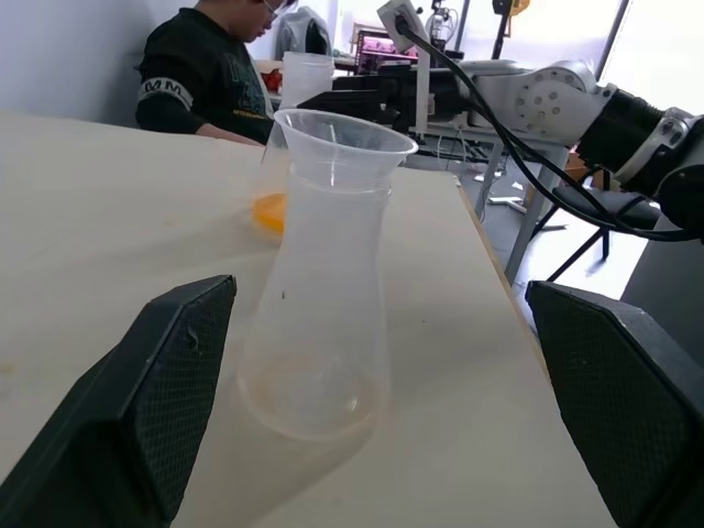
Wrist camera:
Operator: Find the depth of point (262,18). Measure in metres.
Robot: 0.988
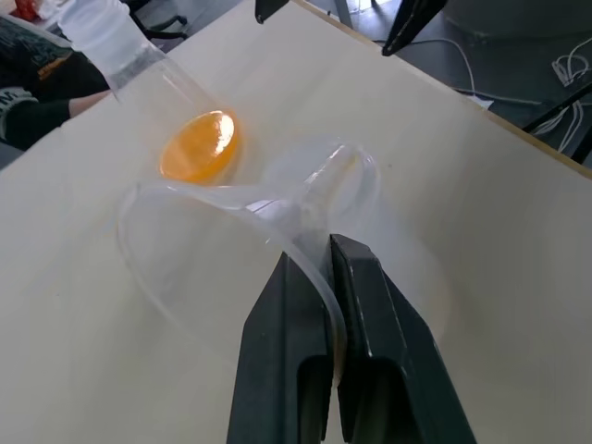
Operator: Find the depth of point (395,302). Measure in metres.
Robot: 0.066
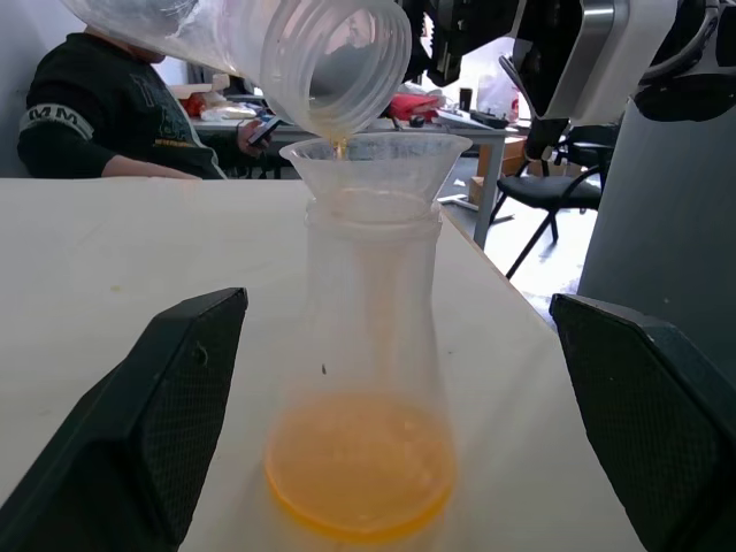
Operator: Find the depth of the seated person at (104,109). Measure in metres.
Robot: 0.856
